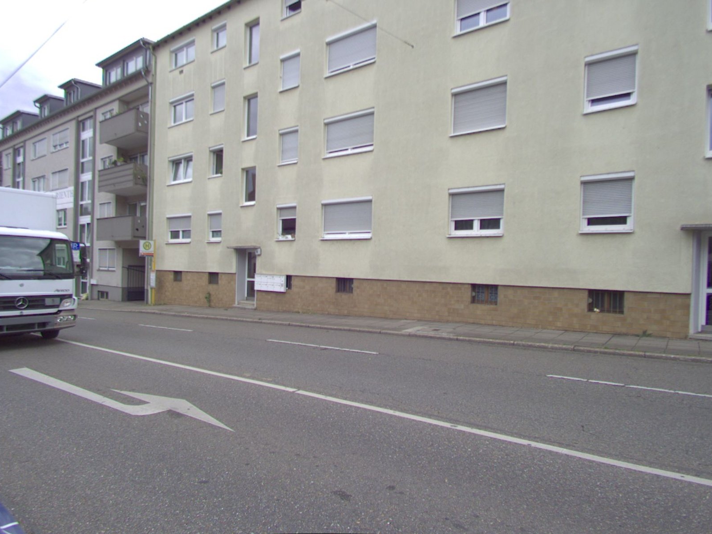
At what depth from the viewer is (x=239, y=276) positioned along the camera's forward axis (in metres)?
19.0

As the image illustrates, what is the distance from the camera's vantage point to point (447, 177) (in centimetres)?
1339

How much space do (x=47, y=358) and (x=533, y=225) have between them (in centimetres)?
1137

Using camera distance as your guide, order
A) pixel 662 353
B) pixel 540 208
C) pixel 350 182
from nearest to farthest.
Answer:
pixel 662 353 → pixel 540 208 → pixel 350 182

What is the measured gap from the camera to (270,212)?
17.7m

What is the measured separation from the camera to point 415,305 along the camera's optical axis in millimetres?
13964

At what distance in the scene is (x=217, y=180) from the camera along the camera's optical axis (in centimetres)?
1972

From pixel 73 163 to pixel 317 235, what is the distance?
22750 millimetres

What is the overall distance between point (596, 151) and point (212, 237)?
1555cm

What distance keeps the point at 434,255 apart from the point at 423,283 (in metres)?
0.93

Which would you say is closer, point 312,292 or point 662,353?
point 662,353

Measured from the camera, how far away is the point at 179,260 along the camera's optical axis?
21.4m

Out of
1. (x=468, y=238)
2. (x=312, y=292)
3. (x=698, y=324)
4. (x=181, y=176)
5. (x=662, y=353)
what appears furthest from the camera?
(x=181, y=176)

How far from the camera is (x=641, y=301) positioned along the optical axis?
10694mm

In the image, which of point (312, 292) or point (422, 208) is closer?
point (422, 208)

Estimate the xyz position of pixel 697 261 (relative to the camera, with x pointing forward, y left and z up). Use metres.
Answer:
(10.13, -7.34, 0.12)

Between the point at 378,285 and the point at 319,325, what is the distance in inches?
97.6

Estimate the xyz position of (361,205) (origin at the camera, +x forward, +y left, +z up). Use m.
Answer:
(15.29, -0.18, 2.05)

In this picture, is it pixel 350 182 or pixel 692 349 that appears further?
pixel 350 182

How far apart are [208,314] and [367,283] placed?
23.0 ft

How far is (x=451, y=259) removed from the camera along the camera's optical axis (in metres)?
13.3

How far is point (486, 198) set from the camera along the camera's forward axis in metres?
12.9

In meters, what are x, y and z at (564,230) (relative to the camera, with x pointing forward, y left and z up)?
(11.61, -5.23, 0.90)
